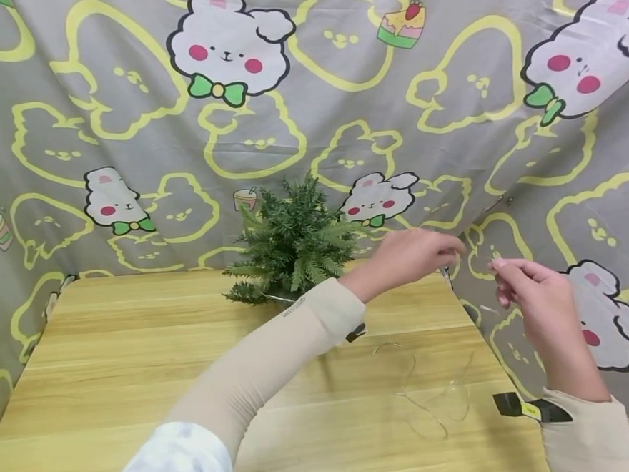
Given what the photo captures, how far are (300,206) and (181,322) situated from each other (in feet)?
1.37

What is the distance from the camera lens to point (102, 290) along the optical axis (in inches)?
31.52

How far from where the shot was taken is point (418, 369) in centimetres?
71.0

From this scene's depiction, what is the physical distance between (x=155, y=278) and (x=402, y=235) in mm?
677

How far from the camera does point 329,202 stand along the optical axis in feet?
2.65

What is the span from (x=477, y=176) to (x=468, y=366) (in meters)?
0.45

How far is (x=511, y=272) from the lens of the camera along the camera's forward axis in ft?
1.41

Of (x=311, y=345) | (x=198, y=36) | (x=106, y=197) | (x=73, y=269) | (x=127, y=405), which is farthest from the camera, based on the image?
(x=73, y=269)

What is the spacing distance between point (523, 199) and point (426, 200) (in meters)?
0.19

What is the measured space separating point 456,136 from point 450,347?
0.51 metres

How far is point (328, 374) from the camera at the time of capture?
0.69 meters

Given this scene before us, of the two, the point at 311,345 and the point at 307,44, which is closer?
the point at 311,345

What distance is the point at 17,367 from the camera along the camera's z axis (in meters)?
0.63

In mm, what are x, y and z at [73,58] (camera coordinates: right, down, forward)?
(-360, -294, 478)

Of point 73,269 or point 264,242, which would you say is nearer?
point 264,242

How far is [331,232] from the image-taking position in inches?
24.60

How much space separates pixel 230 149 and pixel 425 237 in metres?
0.43

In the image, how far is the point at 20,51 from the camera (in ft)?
1.57

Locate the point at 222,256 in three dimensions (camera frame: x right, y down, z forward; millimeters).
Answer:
(-246, 60, 875)

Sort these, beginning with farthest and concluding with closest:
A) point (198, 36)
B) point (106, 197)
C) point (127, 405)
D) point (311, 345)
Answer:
point (106, 197) → point (127, 405) → point (198, 36) → point (311, 345)

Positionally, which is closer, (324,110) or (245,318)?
(324,110)

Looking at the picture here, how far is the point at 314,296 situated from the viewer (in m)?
0.40

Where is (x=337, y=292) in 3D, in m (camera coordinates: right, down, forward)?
(0.027, 0.075, 0.400)
